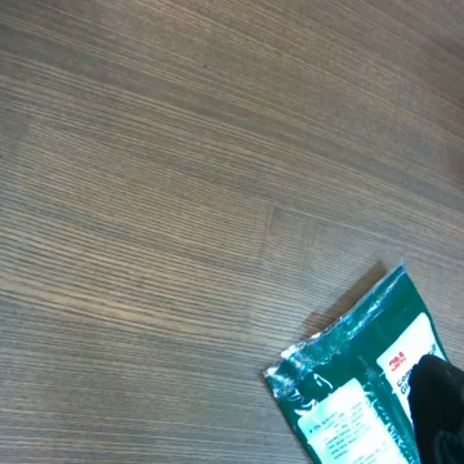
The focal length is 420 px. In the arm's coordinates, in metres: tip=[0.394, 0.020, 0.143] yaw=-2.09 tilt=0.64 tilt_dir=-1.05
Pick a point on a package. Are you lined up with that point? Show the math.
Package: at (338, 379)
Where the gripper would land, going straight down: (99, 312)
Error right in the picture ≈ 0.163 m
Error up in the picture ≈ -0.050 m
Picture right, in the arm's axes = (cos(yaw), sin(yaw)) = (cos(-2.09), sin(-2.09)) = (-0.496, -0.868)
Picture up, in the arm's axes = (-sin(yaw), cos(yaw)) = (0.868, -0.496)
Move = error right * picture right + error up * picture up = 0.163 * (-0.496, -0.868) + (-0.050) * (0.868, -0.496) = (-0.124, -0.117) m
Target = tip + move = (0.394, 0.020) + (-0.124, -0.117) = (0.270, -0.097) m
Distance to move = sqrt((-0.124)^2 + (-0.117)^2) = 0.170 m
Lined up (within 0.02 m)? 0.170 >= 0.02, so no
